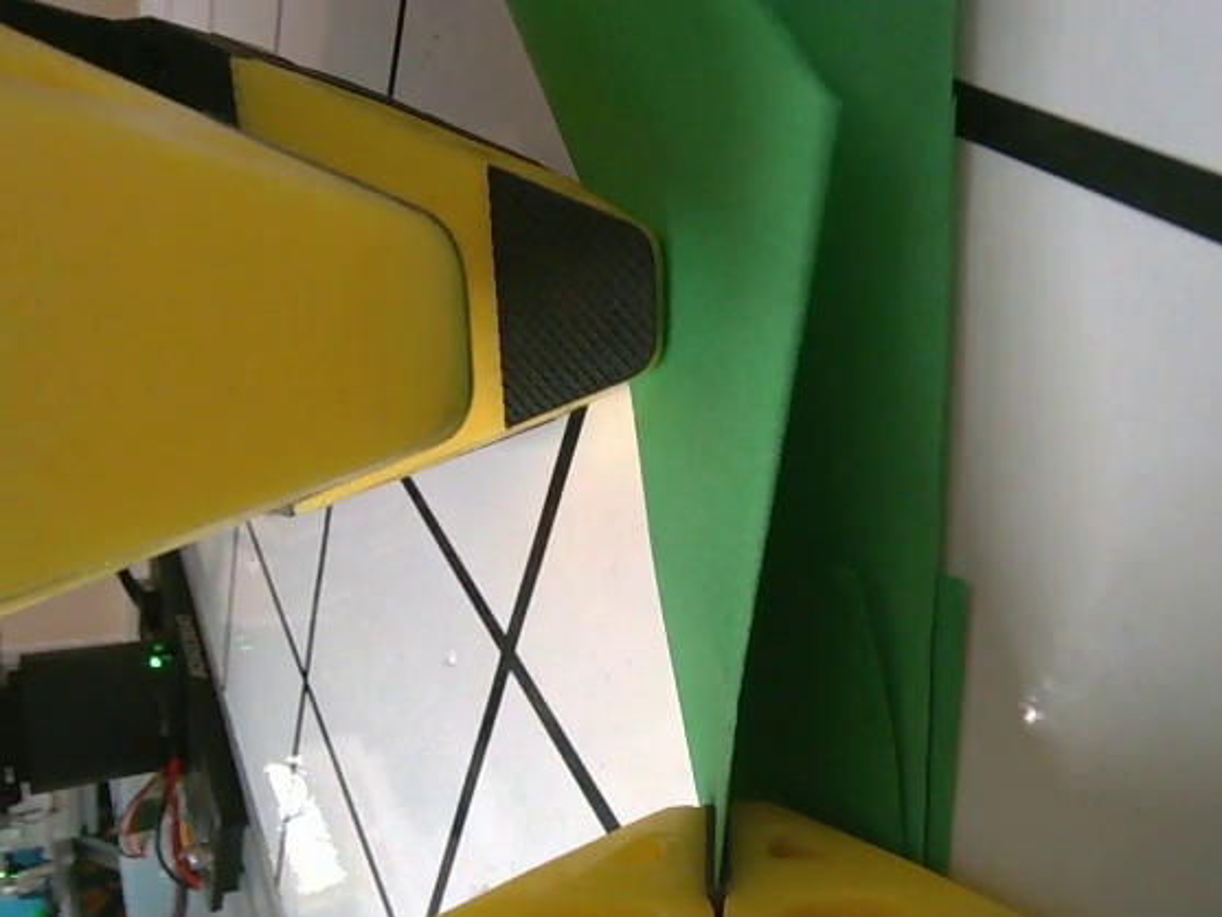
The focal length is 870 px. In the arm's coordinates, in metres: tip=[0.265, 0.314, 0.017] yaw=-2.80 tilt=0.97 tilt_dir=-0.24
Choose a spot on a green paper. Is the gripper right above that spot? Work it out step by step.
Green paper: at (867, 439)
Where the gripper would land: (773, 838)
Error right in the image: about 0.019 m
Error up in the image: about 0.043 m
Image right, in the arm's axes = (cos(yaw), sin(yaw)) = (cos(-2.80), sin(-2.80)) = (-0.942, -0.335)
Image up, in the arm's axes = (-sin(yaw), cos(yaw)) = (0.335, -0.942)
Move = error right * image right + error up * image up = 0.019 * (-0.942, -0.335) + 0.043 * (0.335, -0.942) = (-0.003, -0.047) m
New position = tip + move = (0.265, 0.314) + (-0.003, -0.047) = (0.262, 0.267) m
Length of the move = sqrt((-0.003)^2 + (-0.047)^2) = 0.047 m
Lined up (within 0.02 m)? 0.047 >= 0.02, so no
